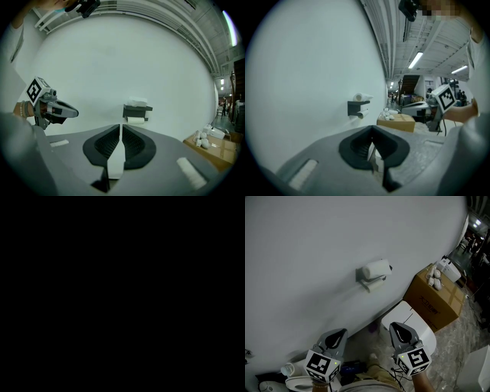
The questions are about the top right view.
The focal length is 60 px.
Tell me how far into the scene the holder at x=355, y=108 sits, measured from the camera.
37.7 cm.
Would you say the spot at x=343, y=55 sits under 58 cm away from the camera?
Yep.
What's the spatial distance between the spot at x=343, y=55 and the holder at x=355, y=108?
34.1 cm.
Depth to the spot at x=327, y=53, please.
17.8 cm.
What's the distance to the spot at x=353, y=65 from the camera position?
37.9 cm.
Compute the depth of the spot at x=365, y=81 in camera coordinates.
60.2 cm.
